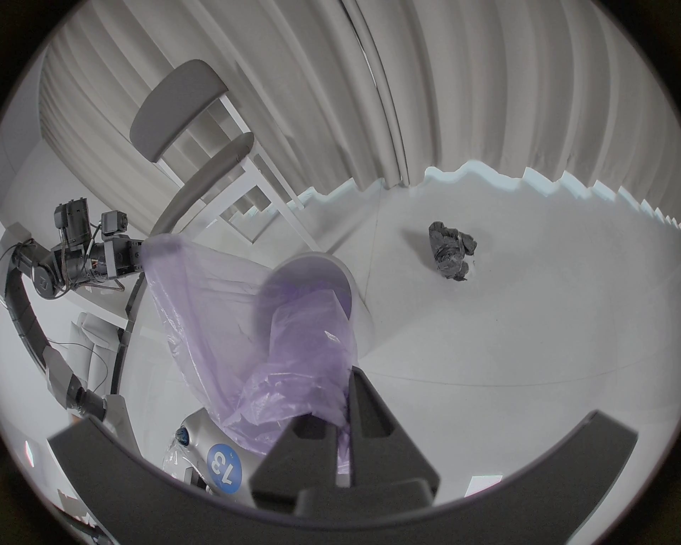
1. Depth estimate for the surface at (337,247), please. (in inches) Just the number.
26.5
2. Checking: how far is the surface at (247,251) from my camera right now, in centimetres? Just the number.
91.0
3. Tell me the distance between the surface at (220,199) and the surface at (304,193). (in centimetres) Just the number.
62.4
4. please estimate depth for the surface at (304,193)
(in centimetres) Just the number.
93.5
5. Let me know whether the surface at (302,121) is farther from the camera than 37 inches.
no
